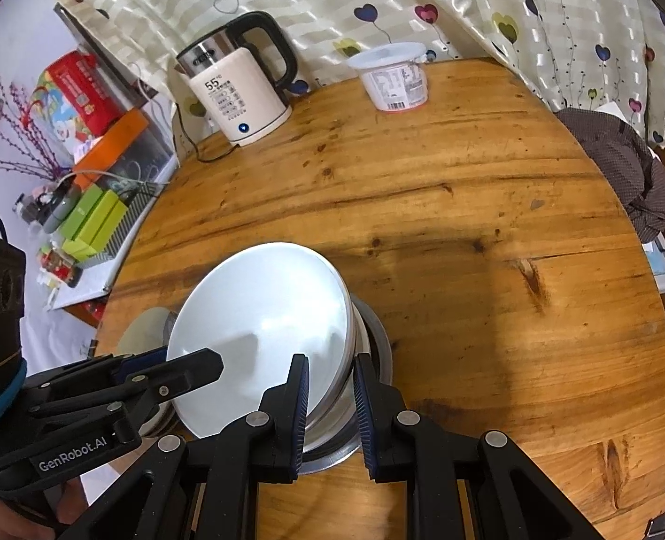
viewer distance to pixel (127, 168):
62 cm
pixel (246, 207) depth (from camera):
37 cm
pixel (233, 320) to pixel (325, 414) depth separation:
6 cm
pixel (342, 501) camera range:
15 cm
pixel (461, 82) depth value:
38 cm
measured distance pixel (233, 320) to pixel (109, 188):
70 cm
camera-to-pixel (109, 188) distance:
57 cm
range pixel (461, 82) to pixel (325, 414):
51 cm
